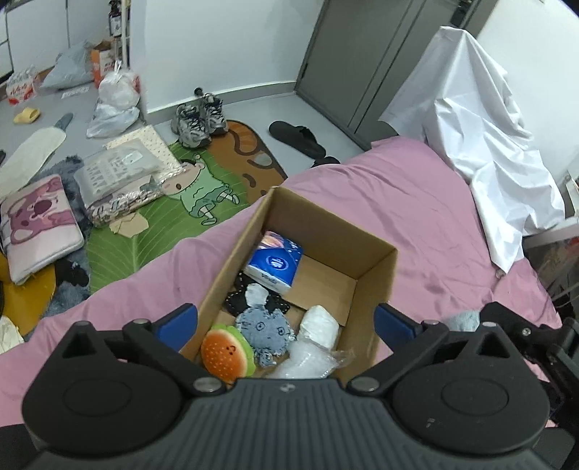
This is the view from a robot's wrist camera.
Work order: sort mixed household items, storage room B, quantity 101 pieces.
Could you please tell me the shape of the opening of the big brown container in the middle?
Rectangular
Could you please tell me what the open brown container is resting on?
A pink sheet
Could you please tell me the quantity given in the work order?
101 pieces
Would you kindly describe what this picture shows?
A robot's black and blue gripper reaches toward an open cardboard box of small items on a pink-covered surface, with shoes, a colourful mat and plastic bags on the floor beyond.
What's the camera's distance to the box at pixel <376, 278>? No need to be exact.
Approximately 28 cm.
